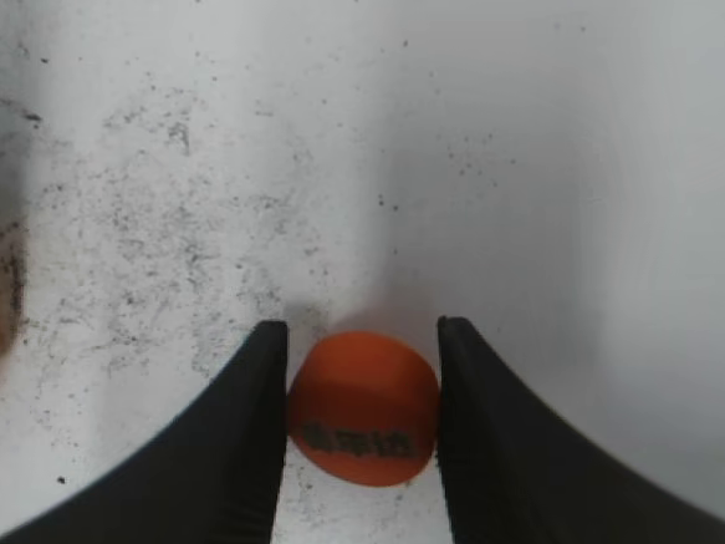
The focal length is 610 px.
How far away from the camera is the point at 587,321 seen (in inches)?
5.05

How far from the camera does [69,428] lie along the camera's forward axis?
13.9 centimetres

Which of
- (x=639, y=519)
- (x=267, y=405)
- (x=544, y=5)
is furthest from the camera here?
(x=544, y=5)

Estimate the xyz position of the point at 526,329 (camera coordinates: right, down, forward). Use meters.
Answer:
(0.035, 0.012, 0.130)

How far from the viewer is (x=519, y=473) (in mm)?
71

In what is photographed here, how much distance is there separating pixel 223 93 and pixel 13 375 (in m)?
0.078

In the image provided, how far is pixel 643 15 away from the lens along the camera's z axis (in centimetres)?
12.3

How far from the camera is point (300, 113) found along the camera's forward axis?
0.131m

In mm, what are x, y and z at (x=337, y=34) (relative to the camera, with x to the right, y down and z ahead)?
(-5, -51, 129)

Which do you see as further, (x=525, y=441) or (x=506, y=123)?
(x=506, y=123)

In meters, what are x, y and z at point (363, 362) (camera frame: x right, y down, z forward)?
(0.000, 0.016, 0.111)

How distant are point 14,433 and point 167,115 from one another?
0.079 meters

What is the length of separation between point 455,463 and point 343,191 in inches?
2.35

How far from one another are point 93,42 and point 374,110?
0.064m

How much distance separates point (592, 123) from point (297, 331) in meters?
0.076

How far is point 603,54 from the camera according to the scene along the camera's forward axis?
124 millimetres

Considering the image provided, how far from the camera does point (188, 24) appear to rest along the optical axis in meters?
0.131

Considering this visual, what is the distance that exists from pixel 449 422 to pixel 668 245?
0.061m

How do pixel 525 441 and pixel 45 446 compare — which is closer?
pixel 525 441

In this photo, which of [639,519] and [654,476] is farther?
[654,476]

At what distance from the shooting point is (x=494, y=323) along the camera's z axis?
0.130 metres

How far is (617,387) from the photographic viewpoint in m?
0.129

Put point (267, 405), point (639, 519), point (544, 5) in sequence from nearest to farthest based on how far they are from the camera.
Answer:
point (639, 519) → point (267, 405) → point (544, 5)
